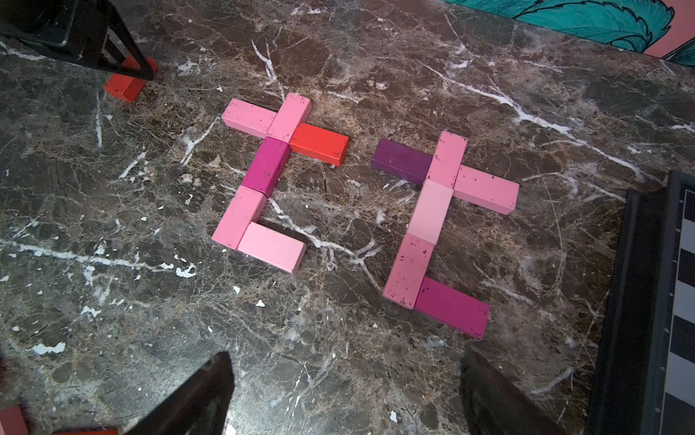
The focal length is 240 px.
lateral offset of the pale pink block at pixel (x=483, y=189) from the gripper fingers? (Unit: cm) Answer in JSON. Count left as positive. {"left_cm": -14.1}
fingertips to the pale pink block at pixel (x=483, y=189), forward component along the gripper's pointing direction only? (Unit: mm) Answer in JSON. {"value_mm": 176}
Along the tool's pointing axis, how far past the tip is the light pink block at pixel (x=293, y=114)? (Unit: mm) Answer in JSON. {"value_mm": 244}
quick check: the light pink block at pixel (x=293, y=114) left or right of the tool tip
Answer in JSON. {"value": "left"}
